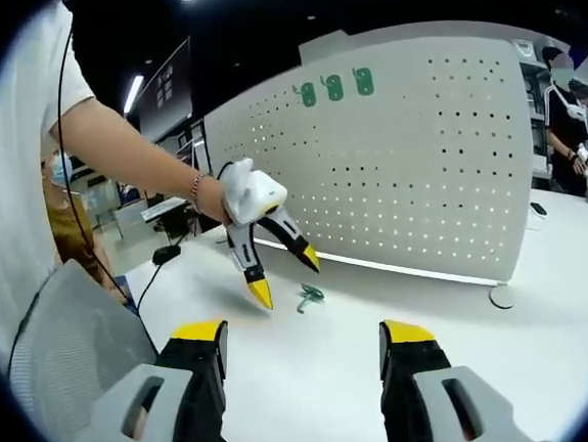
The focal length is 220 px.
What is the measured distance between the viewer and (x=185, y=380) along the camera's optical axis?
5.2cm

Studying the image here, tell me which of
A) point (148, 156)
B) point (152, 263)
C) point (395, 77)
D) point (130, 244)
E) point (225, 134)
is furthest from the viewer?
point (130, 244)

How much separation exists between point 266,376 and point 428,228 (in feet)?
0.990

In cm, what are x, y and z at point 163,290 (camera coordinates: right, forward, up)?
(-29.5, 40.5, -15.4)

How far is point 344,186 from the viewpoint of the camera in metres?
0.355

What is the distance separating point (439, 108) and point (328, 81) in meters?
0.177

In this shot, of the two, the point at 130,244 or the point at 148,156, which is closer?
the point at 148,156

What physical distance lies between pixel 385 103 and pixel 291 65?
3734 millimetres

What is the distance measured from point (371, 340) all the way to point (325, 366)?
0.066m

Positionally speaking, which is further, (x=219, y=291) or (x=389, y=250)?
(x=219, y=291)

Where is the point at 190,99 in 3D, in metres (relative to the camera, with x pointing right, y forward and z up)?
(-0.367, 0.614, 0.427)

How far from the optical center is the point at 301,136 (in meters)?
0.370

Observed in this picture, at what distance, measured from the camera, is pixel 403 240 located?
0.319 m

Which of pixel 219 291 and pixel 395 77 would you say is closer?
pixel 395 77

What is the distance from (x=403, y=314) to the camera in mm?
251

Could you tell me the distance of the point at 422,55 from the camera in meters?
0.189

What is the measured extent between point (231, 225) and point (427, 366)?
284mm

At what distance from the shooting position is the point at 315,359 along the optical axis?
216 mm

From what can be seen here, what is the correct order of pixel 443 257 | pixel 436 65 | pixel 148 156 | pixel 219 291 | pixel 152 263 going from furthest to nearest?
pixel 152 263
pixel 219 291
pixel 443 257
pixel 148 156
pixel 436 65

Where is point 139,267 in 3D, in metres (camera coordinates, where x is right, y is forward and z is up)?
(-0.474, 0.530, -0.141)

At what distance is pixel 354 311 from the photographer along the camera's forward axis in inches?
11.11

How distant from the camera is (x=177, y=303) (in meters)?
0.356

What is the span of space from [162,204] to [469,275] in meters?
1.160
